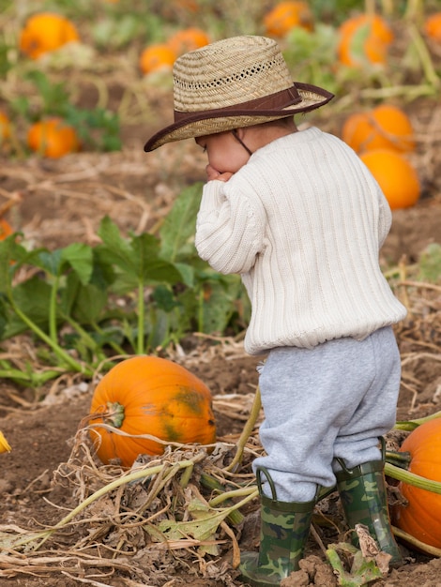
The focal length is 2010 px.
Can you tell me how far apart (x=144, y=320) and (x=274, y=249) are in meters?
3.80

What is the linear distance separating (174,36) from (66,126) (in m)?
3.97

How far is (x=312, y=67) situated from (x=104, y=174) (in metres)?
2.55

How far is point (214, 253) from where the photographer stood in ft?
16.1

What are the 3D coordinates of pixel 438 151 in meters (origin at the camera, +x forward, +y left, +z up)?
(13.43, -1.46, 0.95)

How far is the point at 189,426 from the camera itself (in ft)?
19.9

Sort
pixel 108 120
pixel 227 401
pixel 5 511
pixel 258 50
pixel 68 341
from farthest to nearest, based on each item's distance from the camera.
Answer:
1. pixel 108 120
2. pixel 68 341
3. pixel 227 401
4. pixel 5 511
5. pixel 258 50

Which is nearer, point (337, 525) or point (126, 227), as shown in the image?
point (337, 525)

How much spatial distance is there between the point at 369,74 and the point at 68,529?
10.1 meters

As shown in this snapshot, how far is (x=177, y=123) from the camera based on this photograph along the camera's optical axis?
5.00m

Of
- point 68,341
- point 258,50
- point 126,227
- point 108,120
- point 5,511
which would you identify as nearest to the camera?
point 258,50

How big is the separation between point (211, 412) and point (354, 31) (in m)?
10.3

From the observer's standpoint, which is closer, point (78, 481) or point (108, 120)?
point (78, 481)

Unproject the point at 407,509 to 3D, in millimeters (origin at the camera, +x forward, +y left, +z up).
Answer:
(5508, -513, -592)

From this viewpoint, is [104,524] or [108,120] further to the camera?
[108,120]

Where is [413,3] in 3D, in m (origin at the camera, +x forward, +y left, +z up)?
(17.09, -1.64, 2.47)

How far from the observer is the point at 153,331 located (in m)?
8.39

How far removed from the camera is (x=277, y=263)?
496cm

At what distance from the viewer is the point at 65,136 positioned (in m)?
15.2

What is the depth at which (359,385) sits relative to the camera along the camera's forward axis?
16.4 feet

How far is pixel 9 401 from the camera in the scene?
8109mm

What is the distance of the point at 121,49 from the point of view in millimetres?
20297

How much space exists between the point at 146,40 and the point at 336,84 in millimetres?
5344
